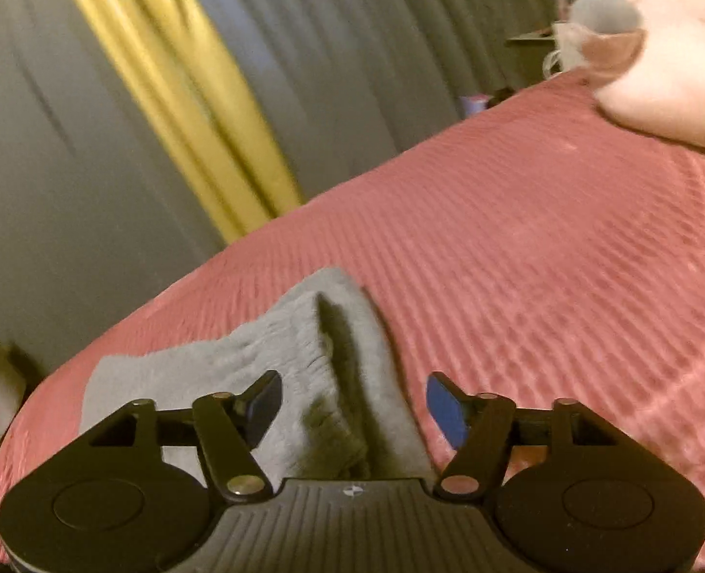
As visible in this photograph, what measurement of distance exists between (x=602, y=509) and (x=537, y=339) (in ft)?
0.607

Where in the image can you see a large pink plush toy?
(665, 61)

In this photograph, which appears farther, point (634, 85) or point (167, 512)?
point (634, 85)

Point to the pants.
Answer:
(300, 363)

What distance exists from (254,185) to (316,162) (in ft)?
0.753

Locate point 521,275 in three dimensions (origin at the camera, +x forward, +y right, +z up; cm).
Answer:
(25.5, 12.7, 0.9)

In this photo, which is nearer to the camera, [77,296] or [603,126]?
[603,126]

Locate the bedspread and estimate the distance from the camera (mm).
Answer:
(543, 256), 259 mm

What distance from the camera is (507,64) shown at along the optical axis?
1195 mm

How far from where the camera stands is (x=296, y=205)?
4.067 ft

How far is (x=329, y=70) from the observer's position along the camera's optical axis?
1.081 metres

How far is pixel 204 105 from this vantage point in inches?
40.62

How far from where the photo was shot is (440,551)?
41 millimetres

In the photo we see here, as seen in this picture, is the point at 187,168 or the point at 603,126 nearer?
the point at 603,126

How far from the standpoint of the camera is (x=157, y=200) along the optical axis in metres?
1.116

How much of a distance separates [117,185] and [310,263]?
1.040 m

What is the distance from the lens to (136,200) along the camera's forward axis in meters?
1.090

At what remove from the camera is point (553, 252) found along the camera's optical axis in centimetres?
25.6

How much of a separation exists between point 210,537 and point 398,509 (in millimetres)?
30

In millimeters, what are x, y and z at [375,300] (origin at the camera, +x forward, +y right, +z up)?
(309, 19, -12)
